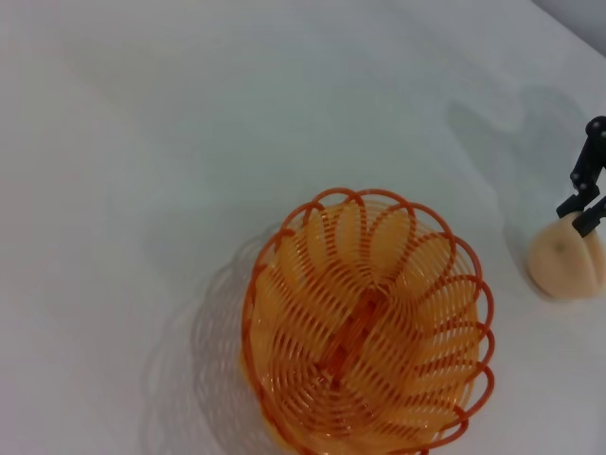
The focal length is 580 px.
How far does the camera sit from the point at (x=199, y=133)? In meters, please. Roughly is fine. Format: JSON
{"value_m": 0.39}
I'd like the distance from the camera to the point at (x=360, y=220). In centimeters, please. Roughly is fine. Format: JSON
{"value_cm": 36}
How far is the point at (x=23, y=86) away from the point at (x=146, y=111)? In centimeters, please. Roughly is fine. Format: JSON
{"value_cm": 7}
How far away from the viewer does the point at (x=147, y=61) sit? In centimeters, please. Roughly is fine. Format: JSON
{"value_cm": 41}
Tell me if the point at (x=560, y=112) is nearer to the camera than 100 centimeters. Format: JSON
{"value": true}
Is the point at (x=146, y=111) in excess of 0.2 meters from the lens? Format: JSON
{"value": true}
